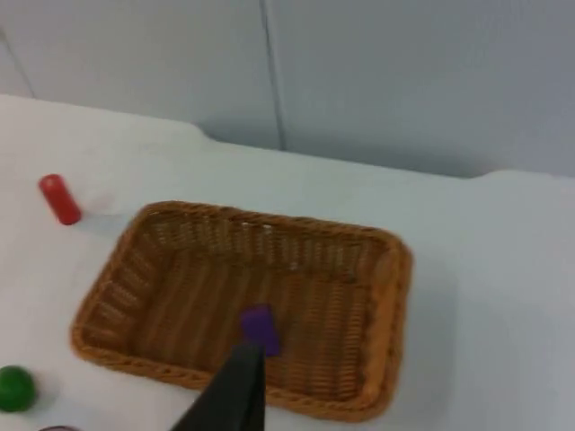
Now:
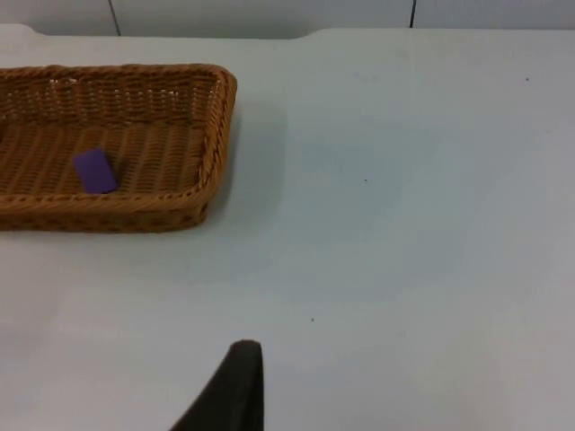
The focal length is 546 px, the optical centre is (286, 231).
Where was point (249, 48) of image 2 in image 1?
[418, 183]
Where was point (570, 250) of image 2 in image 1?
out of view
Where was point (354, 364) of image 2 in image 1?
out of view
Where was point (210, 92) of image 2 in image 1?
[381, 258]
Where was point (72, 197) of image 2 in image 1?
hidden
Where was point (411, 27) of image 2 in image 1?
out of view
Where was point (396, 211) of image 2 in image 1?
out of view
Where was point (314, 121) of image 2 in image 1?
[488, 297]
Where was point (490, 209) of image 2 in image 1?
out of view
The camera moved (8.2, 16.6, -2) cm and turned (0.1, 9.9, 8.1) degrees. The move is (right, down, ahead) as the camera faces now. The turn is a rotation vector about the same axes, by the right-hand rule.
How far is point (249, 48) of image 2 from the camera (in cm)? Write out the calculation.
Same point in image 1: (418, 183)
Lens distortion: small
With the camera's turn undone = (418, 183) rotated by (-0.1, -9.9, -8.1) degrees = (314, 174)
Parallax in y = 174 - 48 = 126 px
Pixels from centre = 174 - 231 = -57 px
Depth = (focal length * move down - pixels from centre * move ahead) / parallax = (546 * 16.6 - (-57) * (-2)) / 126 = (9063.6 - 114) / 126 = 8949.6 / 126 = 71.0 cm
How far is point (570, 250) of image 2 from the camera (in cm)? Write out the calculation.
Same point in image 1: out of view, so can't triangulate
Depth ~ 46.9 cm
